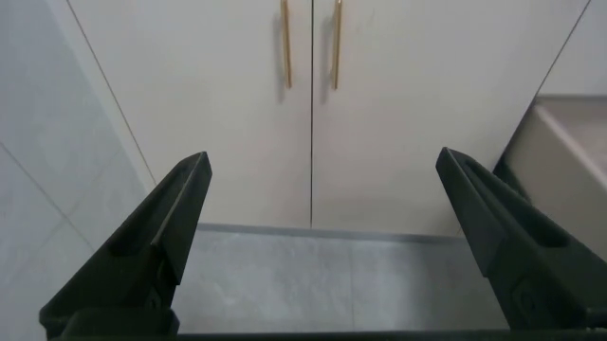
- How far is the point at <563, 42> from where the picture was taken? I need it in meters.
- 0.486 m.
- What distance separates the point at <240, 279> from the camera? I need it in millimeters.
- 880 mm.
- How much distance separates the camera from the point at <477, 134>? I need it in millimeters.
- 619 mm.
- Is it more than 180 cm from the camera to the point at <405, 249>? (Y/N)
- N.
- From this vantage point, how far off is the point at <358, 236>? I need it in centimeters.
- 94.7 cm.
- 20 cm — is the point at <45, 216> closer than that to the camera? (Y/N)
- N.
